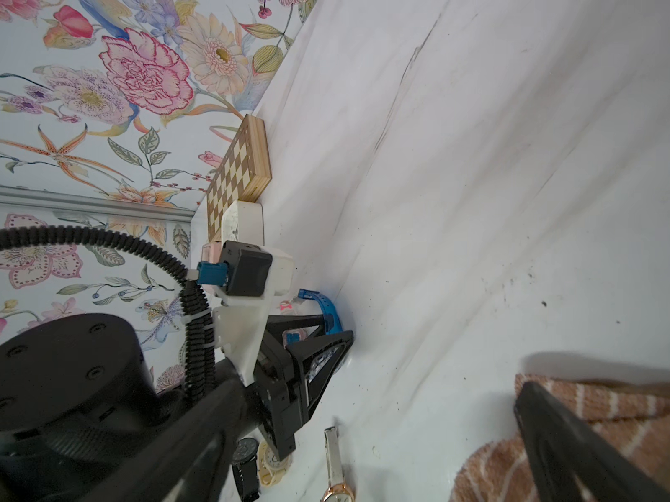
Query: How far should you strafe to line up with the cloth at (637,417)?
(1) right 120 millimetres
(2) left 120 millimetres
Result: 1
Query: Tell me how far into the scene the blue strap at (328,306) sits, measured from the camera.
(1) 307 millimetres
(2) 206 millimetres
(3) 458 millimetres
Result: 1
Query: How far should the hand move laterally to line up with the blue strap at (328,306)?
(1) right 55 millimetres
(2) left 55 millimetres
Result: 2
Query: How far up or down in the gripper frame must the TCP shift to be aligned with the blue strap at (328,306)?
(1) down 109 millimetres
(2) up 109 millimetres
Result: 1
